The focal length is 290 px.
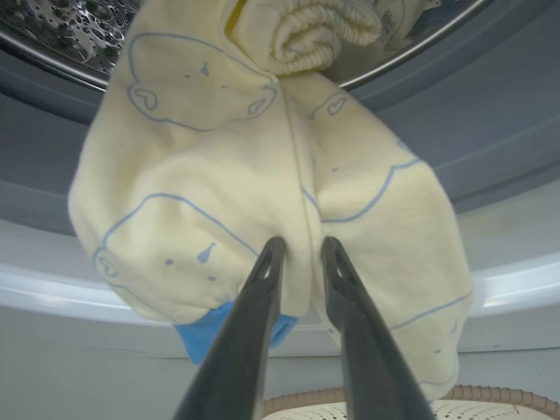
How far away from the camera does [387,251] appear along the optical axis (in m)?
0.098

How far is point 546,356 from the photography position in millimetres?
307

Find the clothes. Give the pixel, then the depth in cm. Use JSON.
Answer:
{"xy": [212, 233], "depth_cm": 10.6}

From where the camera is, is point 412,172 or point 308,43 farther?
point 308,43

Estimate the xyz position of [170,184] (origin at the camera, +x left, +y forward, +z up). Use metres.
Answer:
(0.039, 0.105, 0.009)

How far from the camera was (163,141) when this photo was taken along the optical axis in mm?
115

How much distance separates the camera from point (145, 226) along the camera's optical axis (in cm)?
10.4

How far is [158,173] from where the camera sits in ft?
0.347

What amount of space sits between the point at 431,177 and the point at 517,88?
0.122 ft

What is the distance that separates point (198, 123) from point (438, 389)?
15.5 centimetres

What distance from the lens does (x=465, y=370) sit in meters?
0.321

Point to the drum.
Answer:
(66, 29)

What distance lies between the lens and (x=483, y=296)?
146mm

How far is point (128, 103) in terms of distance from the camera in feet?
0.372

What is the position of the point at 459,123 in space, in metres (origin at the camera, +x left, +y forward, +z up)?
(-0.060, 0.088, 0.029)

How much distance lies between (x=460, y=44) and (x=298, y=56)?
0.229ft

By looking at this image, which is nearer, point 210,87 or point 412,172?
point 412,172

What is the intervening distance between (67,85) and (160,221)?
0.293 ft

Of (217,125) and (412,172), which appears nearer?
(412,172)
